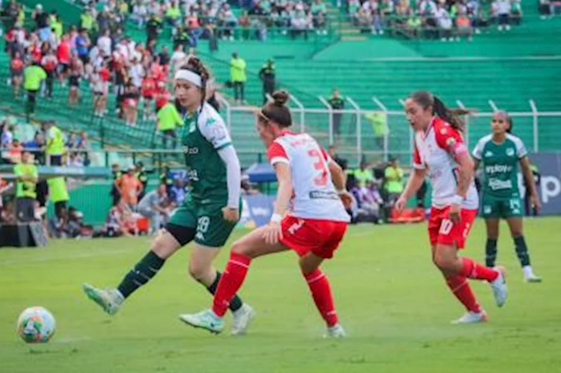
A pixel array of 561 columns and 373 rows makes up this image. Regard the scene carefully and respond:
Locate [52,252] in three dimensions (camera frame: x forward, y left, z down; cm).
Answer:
(3110, 422, 122)

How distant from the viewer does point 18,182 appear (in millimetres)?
36264

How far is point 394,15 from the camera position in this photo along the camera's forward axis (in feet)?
198

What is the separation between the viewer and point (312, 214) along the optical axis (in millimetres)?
13938

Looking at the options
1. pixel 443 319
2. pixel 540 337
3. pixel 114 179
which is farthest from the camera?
pixel 114 179

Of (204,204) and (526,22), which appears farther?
(526,22)

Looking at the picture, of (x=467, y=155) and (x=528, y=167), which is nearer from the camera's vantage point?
(x=467, y=155)

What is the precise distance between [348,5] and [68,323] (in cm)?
4474

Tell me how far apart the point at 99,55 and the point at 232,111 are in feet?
17.0

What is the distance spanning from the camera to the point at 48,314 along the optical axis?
14197 mm

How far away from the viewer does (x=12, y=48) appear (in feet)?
150

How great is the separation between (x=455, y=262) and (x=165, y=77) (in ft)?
109

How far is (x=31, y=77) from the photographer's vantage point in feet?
146

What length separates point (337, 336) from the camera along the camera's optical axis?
14.1m

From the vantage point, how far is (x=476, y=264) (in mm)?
15888

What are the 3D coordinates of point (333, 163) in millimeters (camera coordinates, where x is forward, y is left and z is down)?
(14509, -452, -199)

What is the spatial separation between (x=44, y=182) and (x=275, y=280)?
1584cm

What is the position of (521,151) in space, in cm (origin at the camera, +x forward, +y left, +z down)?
(2165, -309, -45)

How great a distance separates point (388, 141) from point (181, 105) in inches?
1278

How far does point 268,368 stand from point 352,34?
48.4 m

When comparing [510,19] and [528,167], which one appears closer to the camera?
[528,167]

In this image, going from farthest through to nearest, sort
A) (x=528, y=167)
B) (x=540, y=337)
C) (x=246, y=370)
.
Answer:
1. (x=528, y=167)
2. (x=540, y=337)
3. (x=246, y=370)

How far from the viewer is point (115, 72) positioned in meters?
47.4
